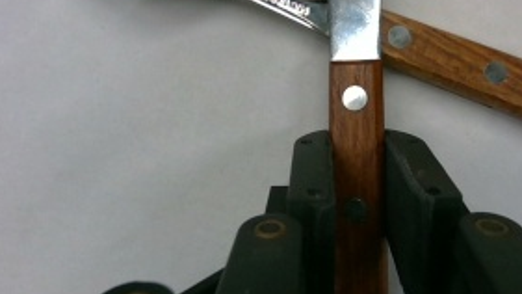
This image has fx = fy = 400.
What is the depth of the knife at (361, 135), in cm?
9.2
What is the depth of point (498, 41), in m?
0.118
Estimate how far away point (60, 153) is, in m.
0.116
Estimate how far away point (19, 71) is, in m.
0.117
